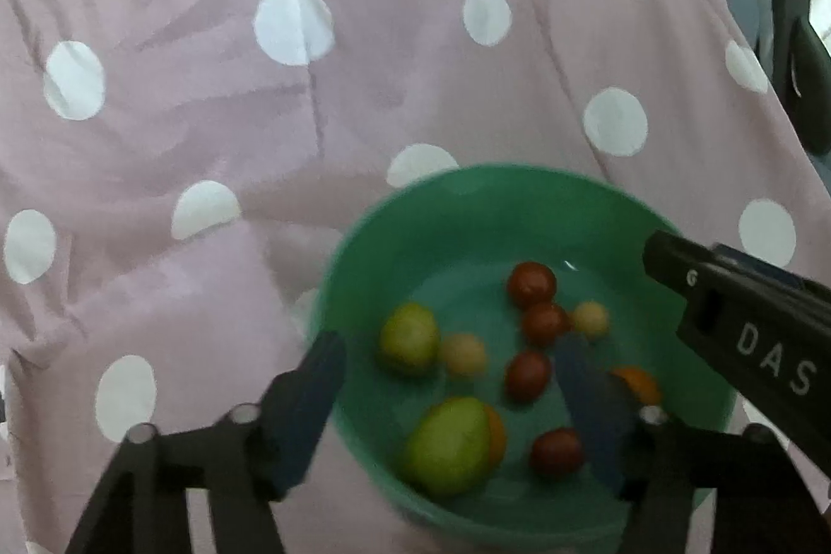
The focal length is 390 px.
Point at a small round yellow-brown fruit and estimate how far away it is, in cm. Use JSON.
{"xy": [462, 351], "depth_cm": 21.5}
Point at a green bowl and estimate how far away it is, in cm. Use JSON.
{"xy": [445, 243], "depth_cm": 24.7}
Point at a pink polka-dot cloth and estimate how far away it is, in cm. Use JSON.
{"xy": [290, 24], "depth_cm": 25.3}
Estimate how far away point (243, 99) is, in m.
0.268
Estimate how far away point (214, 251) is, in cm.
25.0
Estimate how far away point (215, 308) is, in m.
0.235
